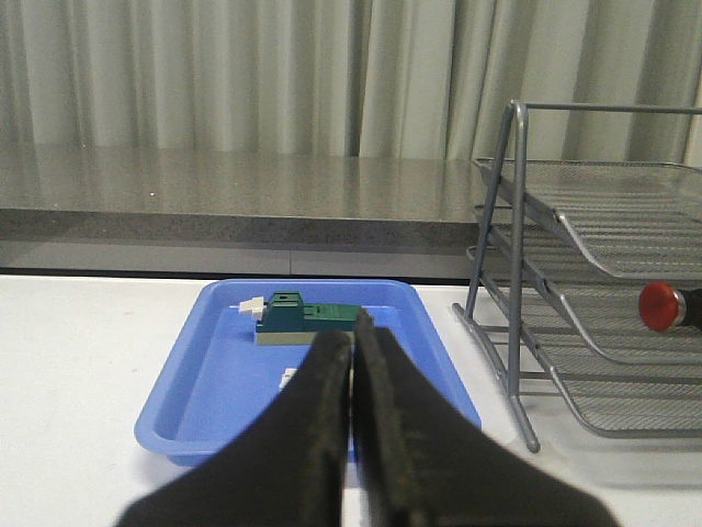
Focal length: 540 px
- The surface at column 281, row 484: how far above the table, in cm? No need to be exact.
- 24 cm.
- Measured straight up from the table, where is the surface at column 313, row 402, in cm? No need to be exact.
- 24 cm.
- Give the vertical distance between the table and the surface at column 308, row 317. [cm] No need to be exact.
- 3 cm.
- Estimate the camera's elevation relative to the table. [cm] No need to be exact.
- 29 cm.
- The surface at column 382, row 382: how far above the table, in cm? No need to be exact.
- 24 cm.
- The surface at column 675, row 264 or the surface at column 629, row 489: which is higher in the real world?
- The surface at column 675, row 264.
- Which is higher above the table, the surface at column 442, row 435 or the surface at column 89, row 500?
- The surface at column 442, row 435.
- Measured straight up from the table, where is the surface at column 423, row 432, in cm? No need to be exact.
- 24 cm.
